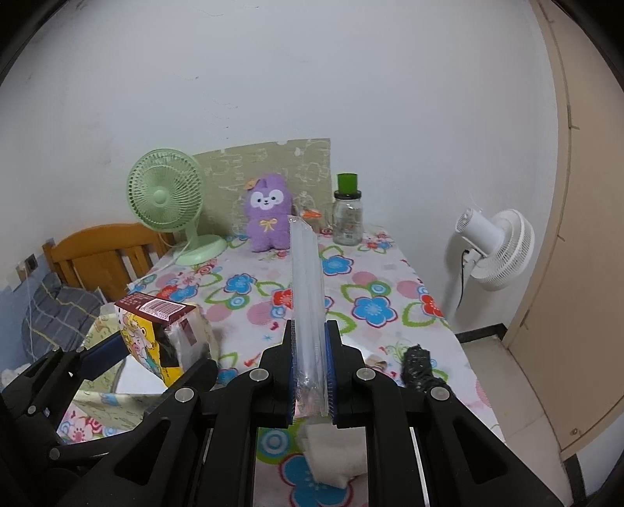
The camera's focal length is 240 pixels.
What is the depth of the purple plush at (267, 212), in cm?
67.3
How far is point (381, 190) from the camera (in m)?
0.706
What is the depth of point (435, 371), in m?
0.282
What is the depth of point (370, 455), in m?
0.049
